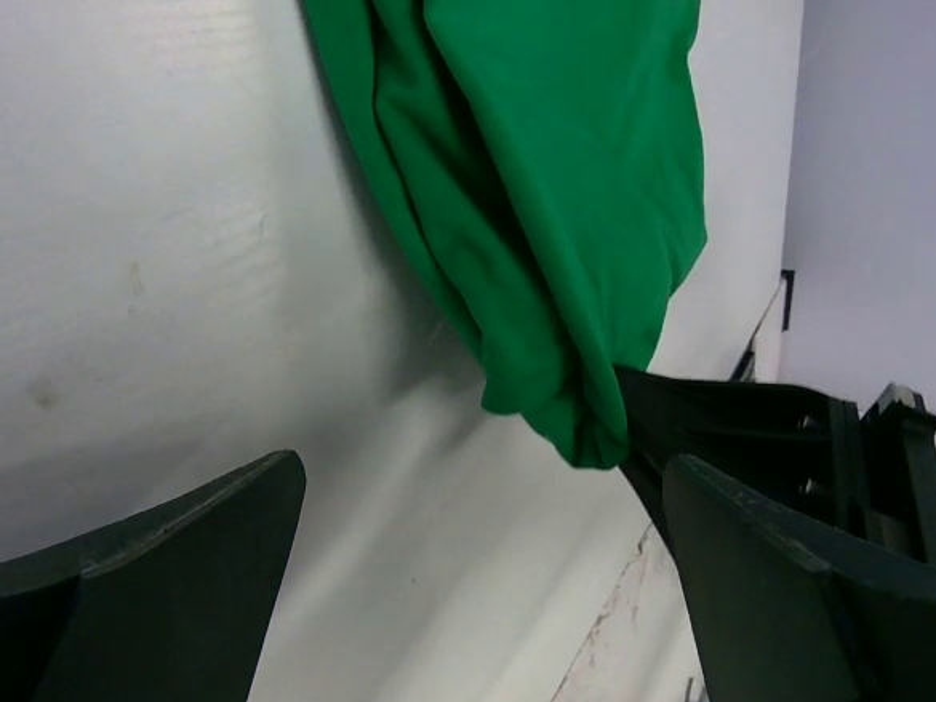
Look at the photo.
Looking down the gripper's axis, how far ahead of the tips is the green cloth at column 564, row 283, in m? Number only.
0.062

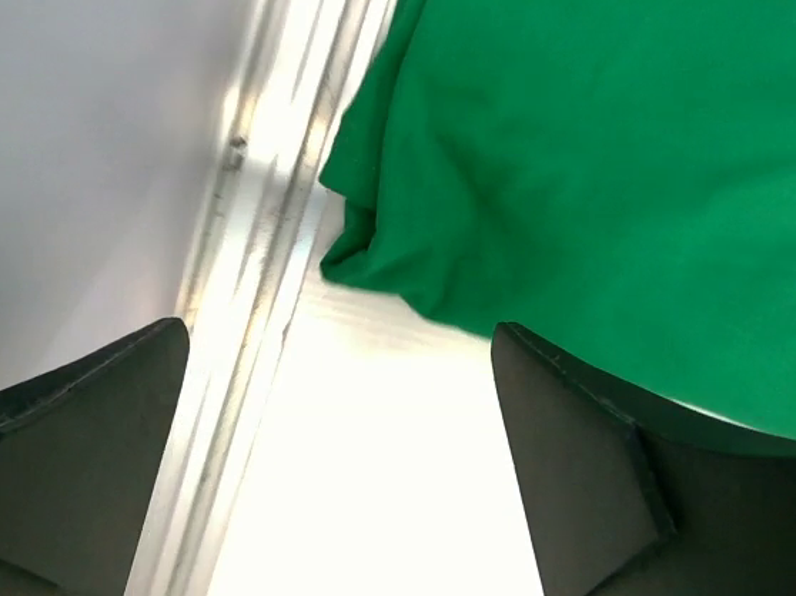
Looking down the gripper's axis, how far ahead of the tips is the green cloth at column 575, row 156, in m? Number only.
0.093

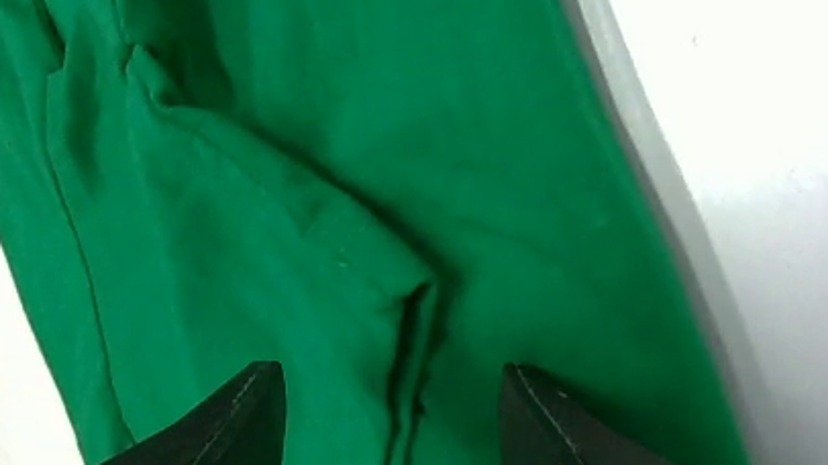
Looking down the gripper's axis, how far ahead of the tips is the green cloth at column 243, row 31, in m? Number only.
0.071

